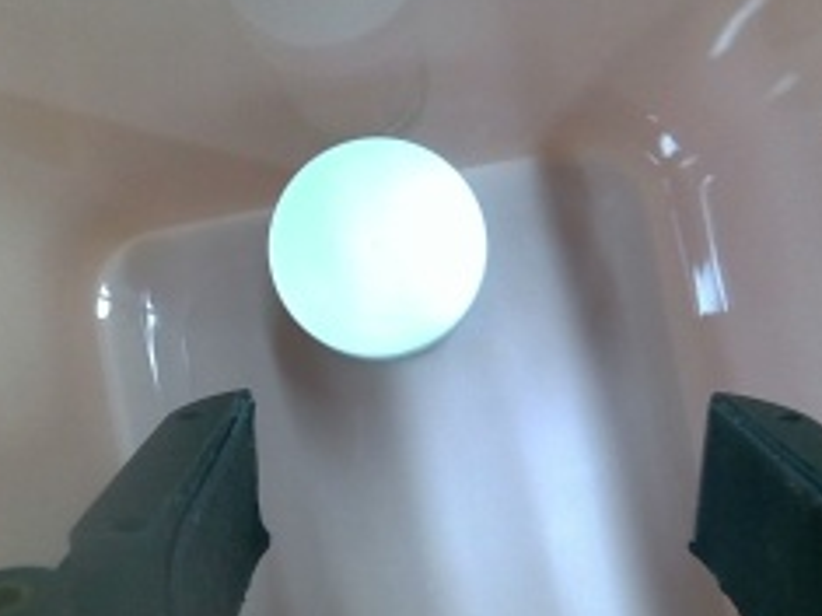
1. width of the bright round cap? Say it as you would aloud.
four centimetres
